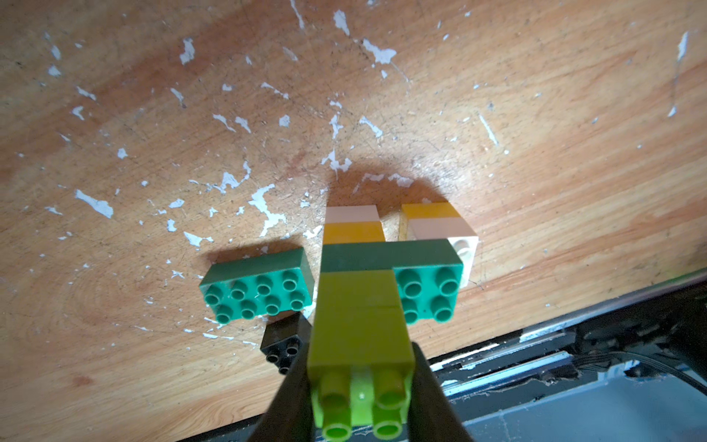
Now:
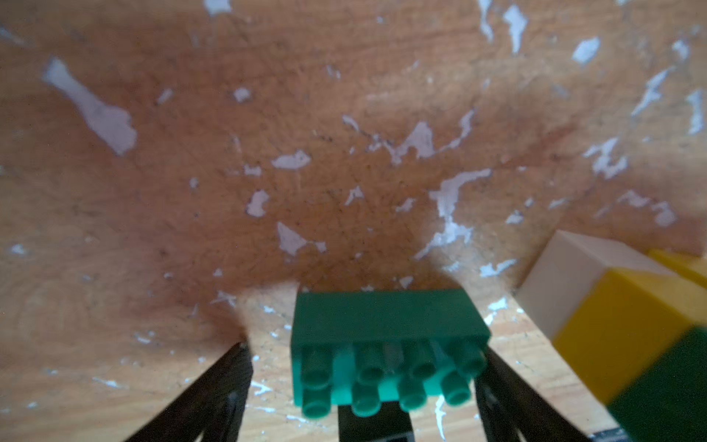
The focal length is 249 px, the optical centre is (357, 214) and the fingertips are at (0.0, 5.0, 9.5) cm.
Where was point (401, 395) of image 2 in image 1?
[266, 303]
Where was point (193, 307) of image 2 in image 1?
[164, 281]
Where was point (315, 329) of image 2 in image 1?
[212, 279]
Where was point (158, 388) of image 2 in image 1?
[166, 329]
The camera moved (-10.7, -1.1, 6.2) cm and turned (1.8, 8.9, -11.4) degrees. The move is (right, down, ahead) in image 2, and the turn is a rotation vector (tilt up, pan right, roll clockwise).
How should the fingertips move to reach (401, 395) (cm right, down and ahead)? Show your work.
Same point in image 1: (266, 303)
Lens distortion: small
With the camera's turn undone = (266, 303) rotated by (-1.8, -8.9, 11.4) degrees = (199, 294)
Parallax in x = 199 − 401 = -202 px
Pixels from centre = 199 − 357 = -158 px
Depth = (focal length × move right − pixels from centre × move ahead) / parallax = (249 × (-10.7) − (-158) × 6.2) / (-202) = (-2664.3 − (-979.6)) / (-202) = -1684.7 / (-202) = 8.3 cm
Right of the camera ≈ 1.5 cm
Down from the camera ≈ 5.7 cm
From the fingertips = (right, down, depth) − fingertips = (1.5, 5.7, 8.3) − (0.0, 5.0, 9.5) = (1.5, 0.7, -1.2) cm
If I closed now, would that point be between the fingertips? yes
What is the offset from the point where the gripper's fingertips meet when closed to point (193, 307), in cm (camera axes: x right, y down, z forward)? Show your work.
Same point in image 1: (164, 281)
Lens distortion: small
With the camera's turn undone = (164, 281) rotated by (-1.8, -8.9, 11.4) degrees = (79, 250)
Parallax in x = 79 − 193 = -114 px
Pixels from centre = 79 − 357 = -278 px
Depth = (focal length × move right − pixels from centre × move ahead) / parallax = (249 × (-10.7) − (-278) × 6.2) / (-114) = (-2664.3 − (-1723.6)) / (-114) = -940.7 / (-114) = 8.3 cm
Right of the camera ≈ -5.5 cm
Down from the camera ≈ 2.9 cm
From the fingertips = (right, down, depth) − fingertips = (-5.5, 2.9, 8.3) − (0.0, 5.0, 9.5) = (-5.5, -2.1, -1.2) cm
If I closed now, would that point be between the fingertips? no
